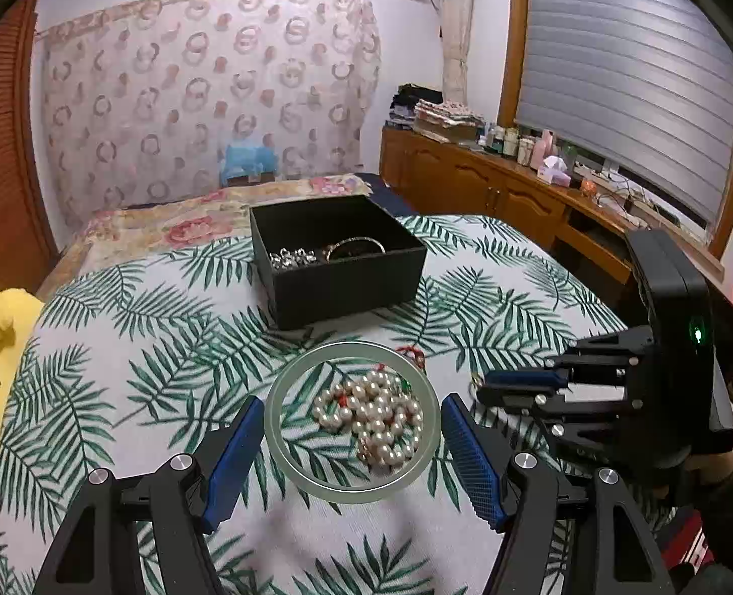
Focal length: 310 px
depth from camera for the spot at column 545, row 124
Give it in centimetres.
The estimated depth of the spot at column 545, row 124 from the camera is 141.9 cm.
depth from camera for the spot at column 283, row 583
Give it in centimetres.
The estimated depth of the spot at column 283, row 583 from the camera is 10.0 cm.
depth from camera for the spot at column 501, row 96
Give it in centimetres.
The estimated depth of the spot at column 501, row 96 from the camera is 155.7 cm.
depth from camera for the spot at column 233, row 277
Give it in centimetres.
The estimated depth of the spot at column 233, row 277 from the camera is 28.8 cm.
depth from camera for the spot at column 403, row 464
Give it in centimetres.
The estimated depth of the spot at column 403, row 464 from the camera is 16.3 cm.
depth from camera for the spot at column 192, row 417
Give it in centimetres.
The estimated depth of the spot at column 192, row 417 from the camera is 16.8 cm.
